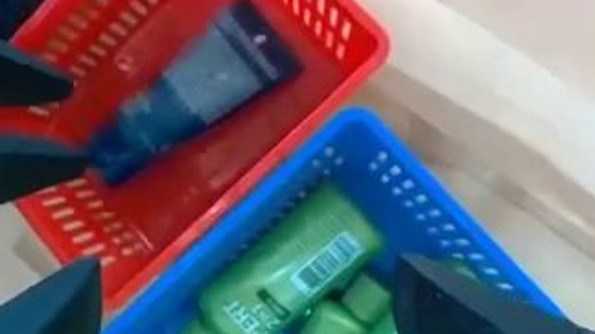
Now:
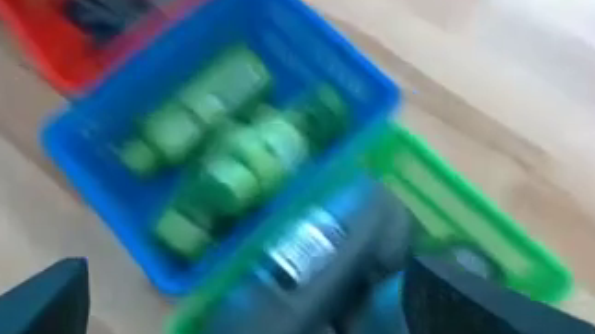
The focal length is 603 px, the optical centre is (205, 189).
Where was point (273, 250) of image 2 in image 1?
out of view
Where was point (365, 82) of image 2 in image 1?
[522, 299]
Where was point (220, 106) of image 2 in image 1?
[305, 287]
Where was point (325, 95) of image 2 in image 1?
hidden
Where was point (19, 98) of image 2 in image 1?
hidden
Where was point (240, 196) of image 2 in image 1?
out of view
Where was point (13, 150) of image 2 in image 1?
hidden
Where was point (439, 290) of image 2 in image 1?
on the gripper
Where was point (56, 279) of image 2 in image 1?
on the gripper
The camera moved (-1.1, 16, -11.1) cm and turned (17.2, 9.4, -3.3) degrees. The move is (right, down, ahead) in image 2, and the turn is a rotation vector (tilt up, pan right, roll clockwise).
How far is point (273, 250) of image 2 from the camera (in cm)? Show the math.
Match in image 1: out of view, so can't triangulate
Depth ≈ 27.0 cm
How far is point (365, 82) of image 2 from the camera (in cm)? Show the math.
Match in image 1: (522, 299)
Lens distortion: small
Without the rotation = (522, 299) rotated by (-17.2, -9.4, 3.3) degrees = (419, 504)
Shift in y = 504 - 82 = 422 px
Pixels from centre = 504 - 189 = 315 px
Depth = (focal length × move down - pixels from centre × move ahead) / shift = (603 × 16 - 315 × (-11.1)) / 422 = (9648 - (-3496.5)) / 422 = 13144.5 / 422 = 31.1 cm
